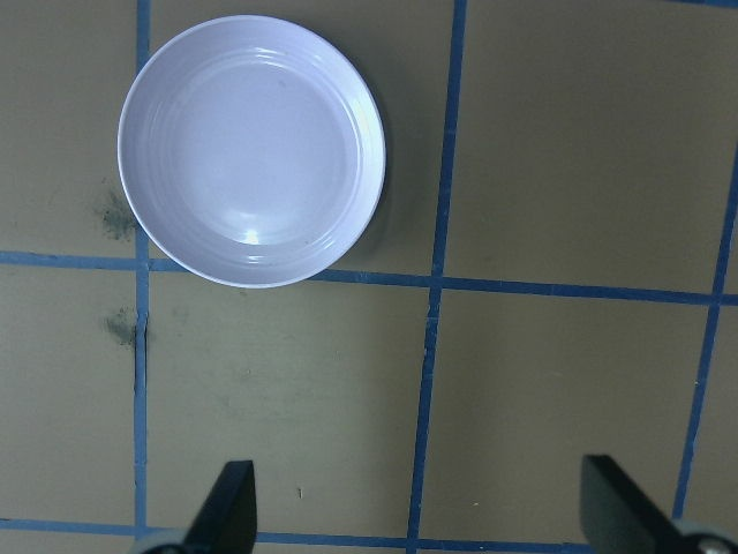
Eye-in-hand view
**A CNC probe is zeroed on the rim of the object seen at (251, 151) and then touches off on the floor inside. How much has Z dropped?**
0.023 m.

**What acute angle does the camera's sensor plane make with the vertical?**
81°.

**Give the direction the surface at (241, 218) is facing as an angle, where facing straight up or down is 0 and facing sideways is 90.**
1°.

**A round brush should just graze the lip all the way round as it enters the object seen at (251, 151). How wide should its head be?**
0.190 m.

